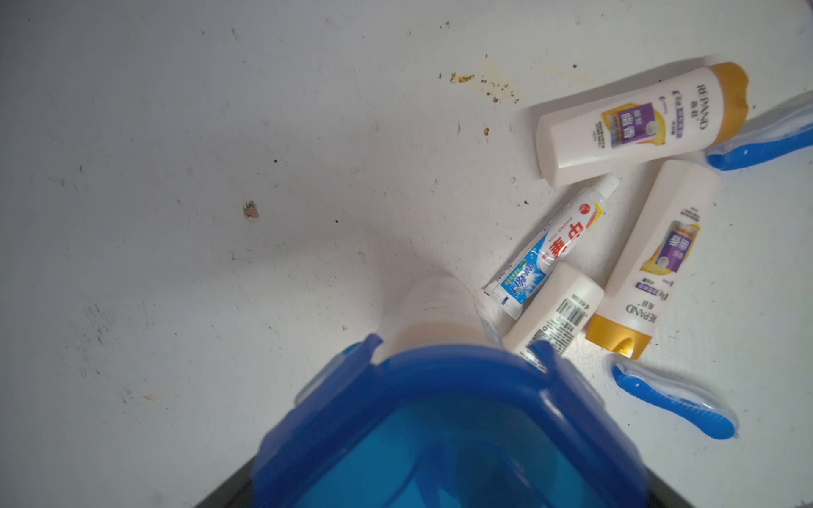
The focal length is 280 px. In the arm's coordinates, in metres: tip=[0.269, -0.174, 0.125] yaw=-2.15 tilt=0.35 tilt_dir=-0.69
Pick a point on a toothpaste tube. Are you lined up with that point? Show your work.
Toothpaste tube: pixel (523, 277)
Going straight down, the gripper lands at: (422, 325)
Error right in the picture ≈ 0.066 m
Error up in the picture ≈ 0.034 m
Picture right, in the arm's axes = (cos(yaw), sin(yaw)) = (cos(-2.15), sin(-2.15)) = (-0.547, -0.837)
Picture up, in the arm's axes = (-sin(yaw), cos(yaw)) = (0.837, -0.547)
Move = error right · picture right + error up · picture up = 0.066 · (-0.547, -0.837) + 0.034 · (0.837, -0.547) = (-0.008, -0.074) m
New position = tip + move = (0.269, -0.174) + (-0.008, -0.074) = (0.261, -0.248) m
Distance to move = √((-0.008)² + (-0.074)²) = 0.074 m
Lined up (within 0.02 m)? 0.074 ≥ 0.02, so no
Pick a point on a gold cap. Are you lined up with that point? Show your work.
Gold cap: pixel (732, 78)
Going straight down, the gripper lands at: (422, 325)
Error right in the picture ≈ 0.171 m
Error up in the picture ≈ 0.142 m
Picture right, in the arm's axes = (cos(yaw), sin(yaw)) = (cos(-2.15), sin(-2.15)) = (-0.547, -0.837)
Picture up, in the arm's axes = (-sin(yaw), cos(yaw)) = (0.837, -0.547)
Move = error right · picture right + error up · picture up = 0.171 · (-0.547, -0.837) + 0.142 · (0.837, -0.547) = (0.025, -0.221) m
New position = tip + move = (0.269, -0.174) + (0.025, -0.221) = (0.294, -0.395) m
Distance to move = √(0.025² + (-0.221)²) = 0.222 m
Lined up (within 0.02 m)? 0.222 ≥ 0.02, so no
